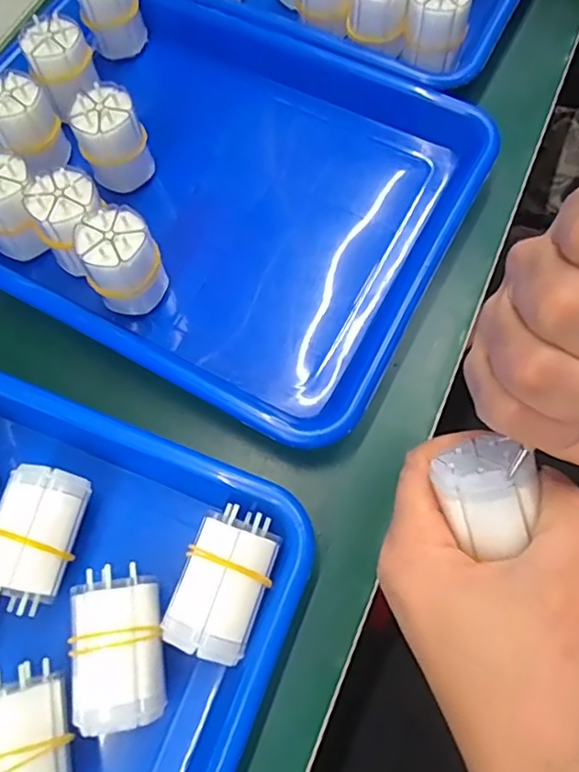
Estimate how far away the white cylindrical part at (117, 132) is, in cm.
37.0
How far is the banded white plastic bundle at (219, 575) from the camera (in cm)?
27.9
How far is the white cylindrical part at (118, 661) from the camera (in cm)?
26.8
